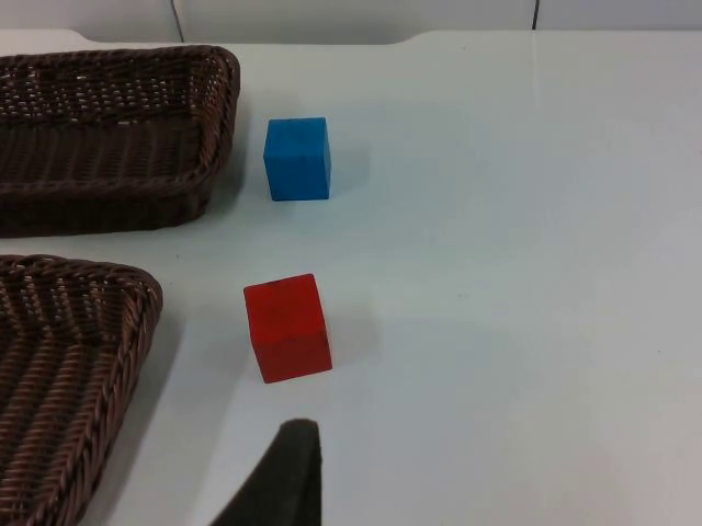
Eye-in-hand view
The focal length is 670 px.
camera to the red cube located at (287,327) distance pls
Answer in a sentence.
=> The distance from the camera to the red cube located at (287,327) is 42.5cm.
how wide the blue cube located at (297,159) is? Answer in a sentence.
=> In reality, the blue cube located at (297,159) is 5.3cm wide.
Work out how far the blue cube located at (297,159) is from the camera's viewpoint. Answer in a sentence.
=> The blue cube located at (297,159) sits 53.7cm from the camera.
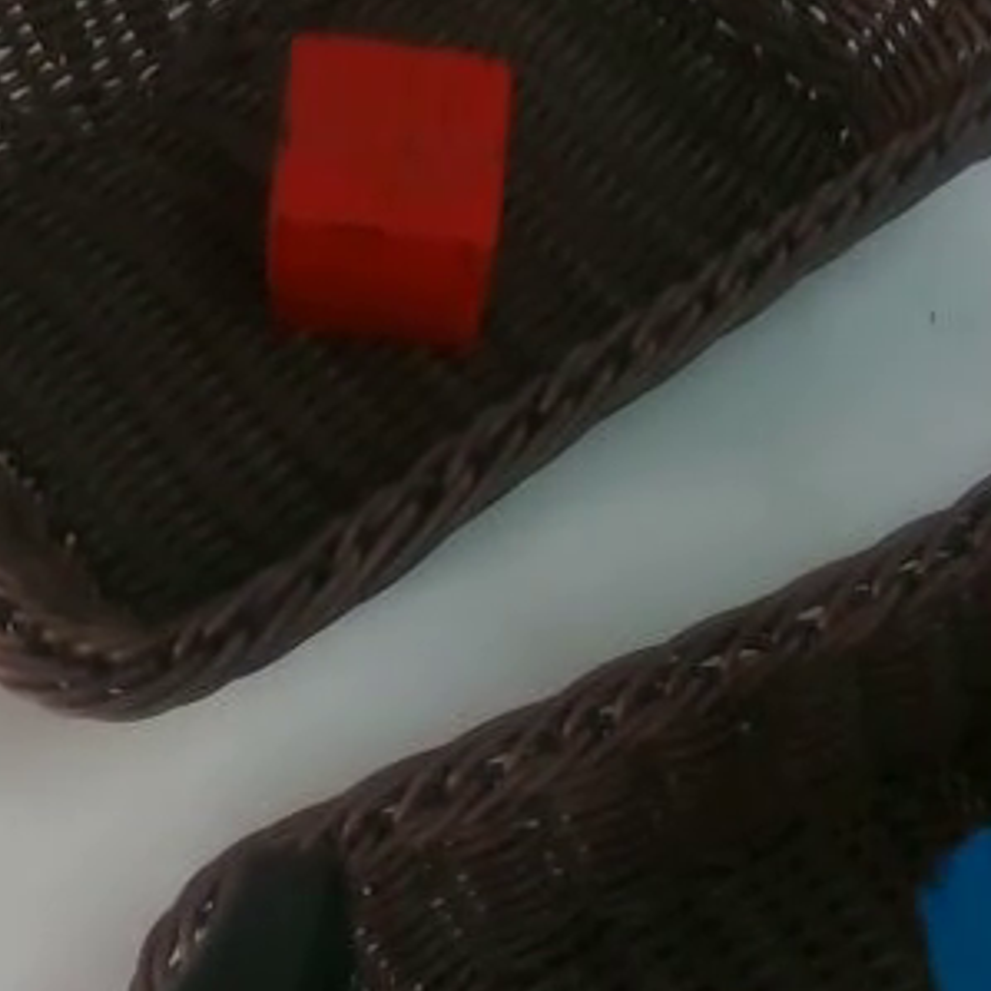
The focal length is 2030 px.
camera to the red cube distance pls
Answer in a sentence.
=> The distance from the camera to the red cube is 43.3cm.
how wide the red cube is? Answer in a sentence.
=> In reality, the red cube is 5.0cm wide.
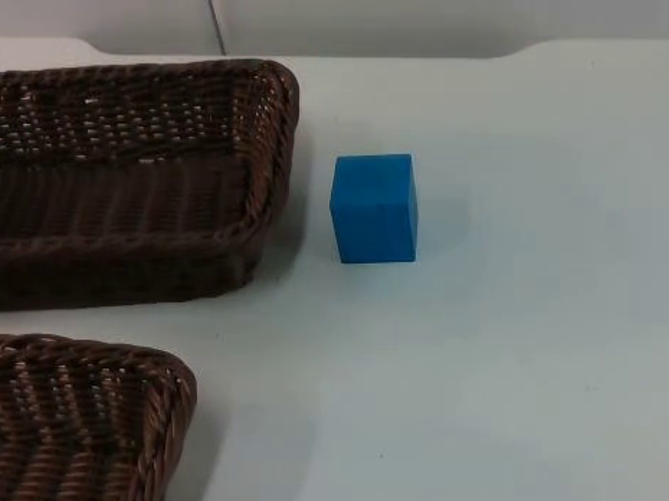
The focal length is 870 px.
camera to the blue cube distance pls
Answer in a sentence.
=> The distance from the camera to the blue cube is 53.7cm.
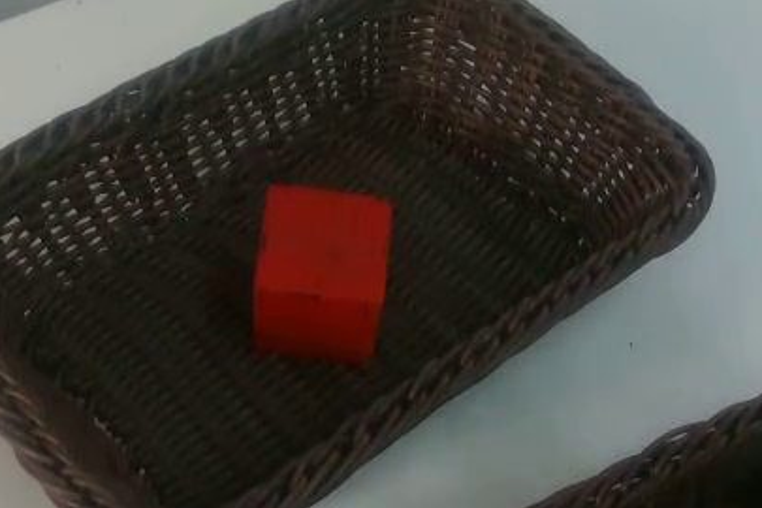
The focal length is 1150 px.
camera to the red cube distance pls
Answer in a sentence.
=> The distance from the camera to the red cube is 43.4cm.
